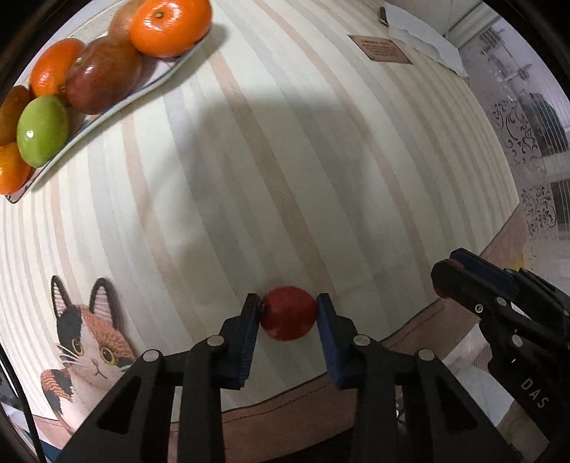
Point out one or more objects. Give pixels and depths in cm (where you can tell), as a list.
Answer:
- dark red fruit (288, 313): 10.9 cm
- calico cat (89, 342)

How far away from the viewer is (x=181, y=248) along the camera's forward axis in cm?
12.2

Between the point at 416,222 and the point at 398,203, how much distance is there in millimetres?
22

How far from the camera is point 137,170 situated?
0.118 m

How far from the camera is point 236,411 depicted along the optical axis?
0.397 ft

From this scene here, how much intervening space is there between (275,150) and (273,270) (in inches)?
3.00

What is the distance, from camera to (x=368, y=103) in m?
0.145

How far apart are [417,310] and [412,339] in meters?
0.024

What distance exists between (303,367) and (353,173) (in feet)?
0.444

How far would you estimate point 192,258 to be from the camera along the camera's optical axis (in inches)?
4.83

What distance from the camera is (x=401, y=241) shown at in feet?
0.470

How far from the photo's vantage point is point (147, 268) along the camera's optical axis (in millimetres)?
118

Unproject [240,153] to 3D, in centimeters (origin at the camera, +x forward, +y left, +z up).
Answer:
(12.9, 2.9, 5.6)

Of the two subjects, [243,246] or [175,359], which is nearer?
[175,359]

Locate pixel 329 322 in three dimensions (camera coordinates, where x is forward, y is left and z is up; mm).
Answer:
(90, -19, -35)

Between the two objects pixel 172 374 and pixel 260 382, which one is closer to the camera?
pixel 172 374

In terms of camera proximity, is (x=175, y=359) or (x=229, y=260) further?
(x=229, y=260)

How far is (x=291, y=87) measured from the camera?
5.35 inches
